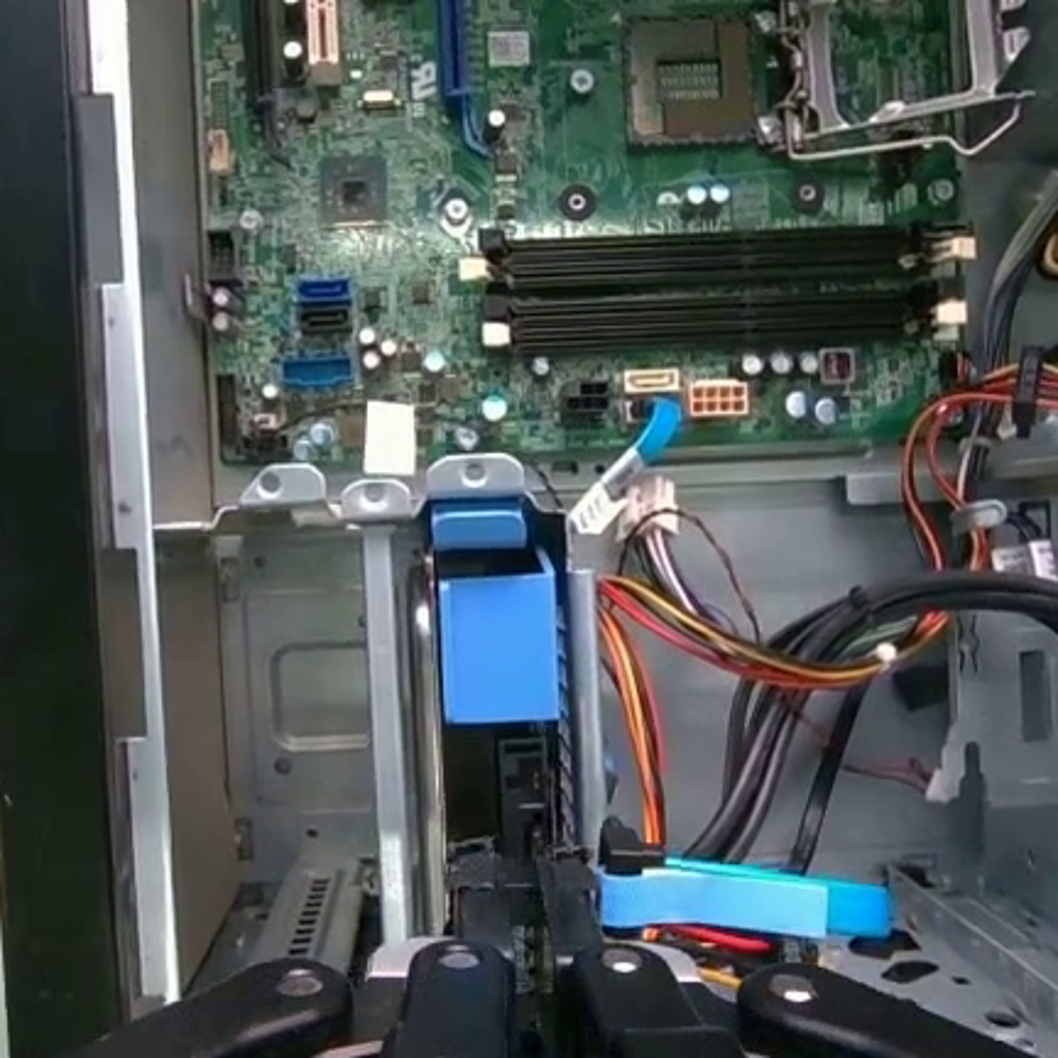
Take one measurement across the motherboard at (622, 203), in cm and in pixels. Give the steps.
Physical span ~ 24.4 cm
Edges: (209, 203), (956, 203)
Apparent span = 956 - 209 = 747 px
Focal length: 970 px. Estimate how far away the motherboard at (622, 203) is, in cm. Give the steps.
Distance = focal length * physical span / apparent span = 970 * 24.4 / 747 = 31.7 cm
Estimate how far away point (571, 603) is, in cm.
18.4
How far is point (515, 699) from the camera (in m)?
0.17
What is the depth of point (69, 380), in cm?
15.7
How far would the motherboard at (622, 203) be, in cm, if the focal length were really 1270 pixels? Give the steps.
Distance = focal length * physical span / apparent span = 1270 * 24.4 / 747 = 41.5 cm
